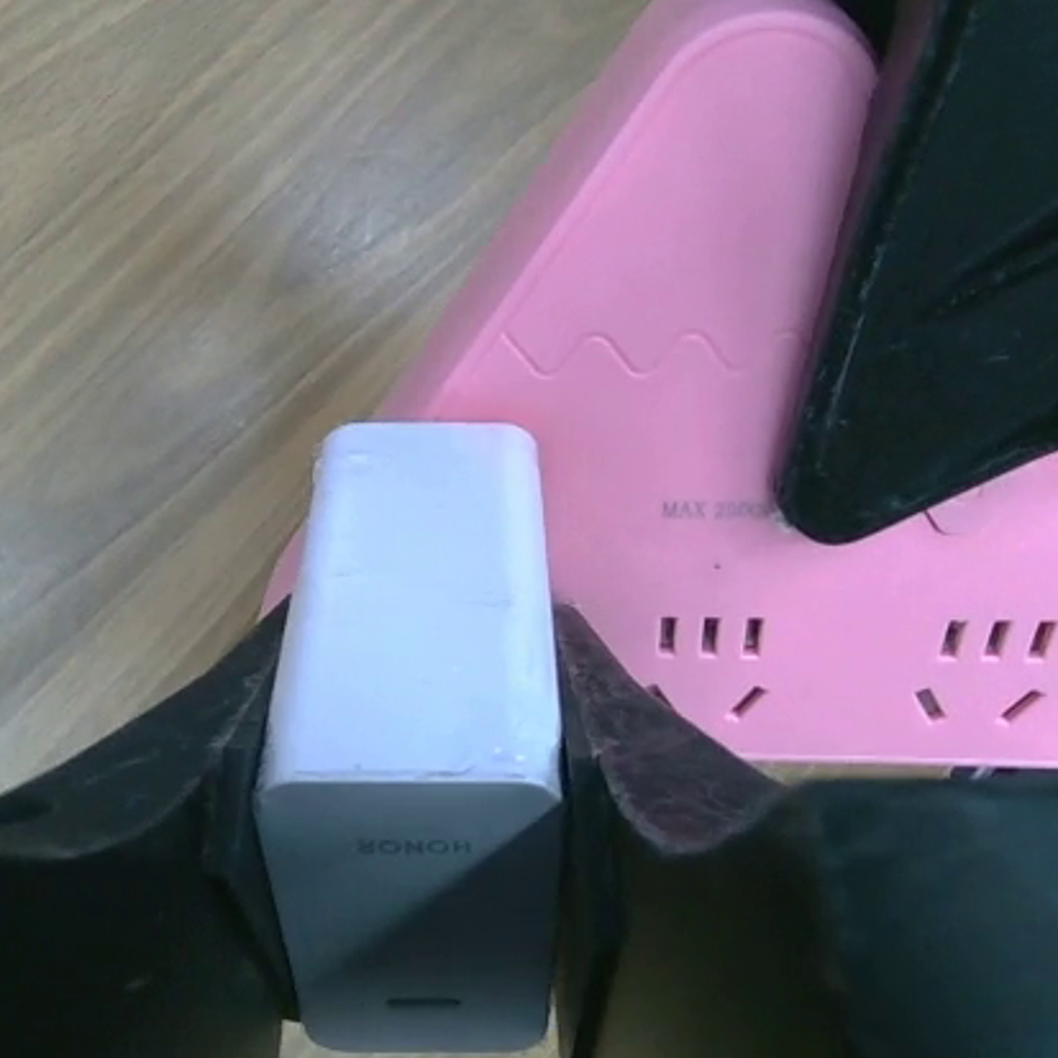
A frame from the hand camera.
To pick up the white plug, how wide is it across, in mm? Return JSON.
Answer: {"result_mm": 28}
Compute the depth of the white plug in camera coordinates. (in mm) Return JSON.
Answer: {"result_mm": 98}
